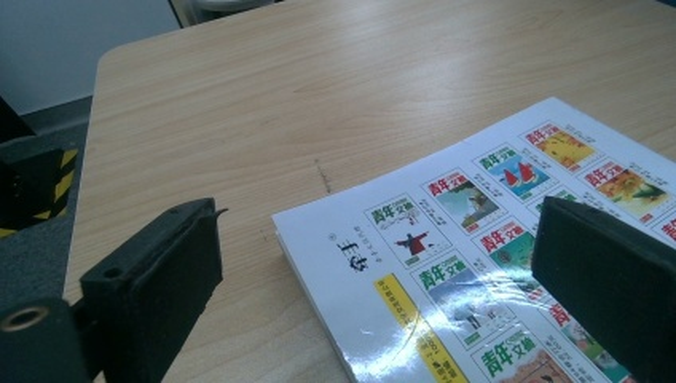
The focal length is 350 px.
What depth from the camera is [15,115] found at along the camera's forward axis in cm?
105.6

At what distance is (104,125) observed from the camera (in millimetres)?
273

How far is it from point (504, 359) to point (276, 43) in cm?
31.1

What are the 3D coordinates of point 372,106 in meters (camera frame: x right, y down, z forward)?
(0.024, -0.062, 0.251)

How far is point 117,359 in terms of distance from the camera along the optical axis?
6.1cm

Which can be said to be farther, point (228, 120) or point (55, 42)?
point (55, 42)

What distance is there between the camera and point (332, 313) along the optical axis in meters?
0.135

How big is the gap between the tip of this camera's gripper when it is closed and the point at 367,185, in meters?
0.063

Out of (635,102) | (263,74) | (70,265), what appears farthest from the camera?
(263,74)

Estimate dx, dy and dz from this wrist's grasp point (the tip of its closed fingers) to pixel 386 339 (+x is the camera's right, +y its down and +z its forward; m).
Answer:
(0.008, 0.047, 0.015)

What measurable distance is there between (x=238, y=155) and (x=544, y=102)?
195 millimetres

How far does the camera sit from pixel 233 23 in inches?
14.51

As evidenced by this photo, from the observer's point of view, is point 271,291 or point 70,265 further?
point 70,265

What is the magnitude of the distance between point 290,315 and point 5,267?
1.220 m

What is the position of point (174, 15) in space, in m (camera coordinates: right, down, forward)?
(-0.598, -0.643, 1.250)

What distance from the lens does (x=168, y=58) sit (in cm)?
33.3

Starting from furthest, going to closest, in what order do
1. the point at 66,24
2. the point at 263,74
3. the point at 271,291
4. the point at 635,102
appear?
1. the point at 66,24
2. the point at 263,74
3. the point at 635,102
4. the point at 271,291

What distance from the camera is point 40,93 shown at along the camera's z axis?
126.1 cm

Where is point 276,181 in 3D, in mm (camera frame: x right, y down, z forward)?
(-38, -7, 213)

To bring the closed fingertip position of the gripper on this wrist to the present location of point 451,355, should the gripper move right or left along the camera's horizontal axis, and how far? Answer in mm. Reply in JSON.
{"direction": "right", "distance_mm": 31}

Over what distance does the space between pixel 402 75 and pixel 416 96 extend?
0.029m

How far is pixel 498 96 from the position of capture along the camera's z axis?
0.243 metres

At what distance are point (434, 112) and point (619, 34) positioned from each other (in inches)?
6.99

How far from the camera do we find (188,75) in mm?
308

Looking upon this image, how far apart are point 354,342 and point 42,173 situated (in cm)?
144.4

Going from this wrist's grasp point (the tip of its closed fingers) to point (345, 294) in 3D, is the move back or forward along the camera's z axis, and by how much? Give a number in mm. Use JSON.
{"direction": "forward", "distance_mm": 26}

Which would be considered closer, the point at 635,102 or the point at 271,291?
the point at 271,291
